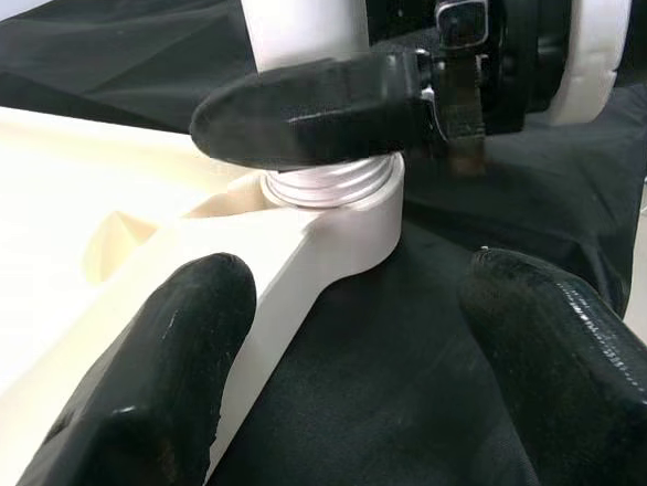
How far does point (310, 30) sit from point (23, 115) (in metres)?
0.173

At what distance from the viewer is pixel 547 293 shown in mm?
71

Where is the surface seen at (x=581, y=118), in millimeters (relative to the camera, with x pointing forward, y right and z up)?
(107, 62, 30)

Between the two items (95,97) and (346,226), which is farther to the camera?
(95,97)

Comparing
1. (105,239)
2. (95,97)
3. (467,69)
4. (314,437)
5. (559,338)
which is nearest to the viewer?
(559,338)

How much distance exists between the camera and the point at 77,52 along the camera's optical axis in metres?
0.344

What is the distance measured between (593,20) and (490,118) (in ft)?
0.089

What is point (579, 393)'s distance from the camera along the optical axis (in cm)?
6.1

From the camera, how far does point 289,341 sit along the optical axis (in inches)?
5.75

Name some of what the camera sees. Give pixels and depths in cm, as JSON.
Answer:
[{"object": "corner socket", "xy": [349, 208], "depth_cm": 14.1}]

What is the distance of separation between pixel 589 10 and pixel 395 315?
0.099 meters

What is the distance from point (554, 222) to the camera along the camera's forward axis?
0.173 m

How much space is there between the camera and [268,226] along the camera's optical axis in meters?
0.138

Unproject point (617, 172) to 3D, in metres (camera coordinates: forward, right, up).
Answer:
(0.188, 0.125, 0.030)

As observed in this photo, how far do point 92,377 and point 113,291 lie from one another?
0.211 ft

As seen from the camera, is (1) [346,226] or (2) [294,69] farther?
(1) [346,226]

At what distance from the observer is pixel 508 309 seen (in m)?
0.079

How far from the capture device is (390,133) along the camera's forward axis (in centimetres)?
10.1
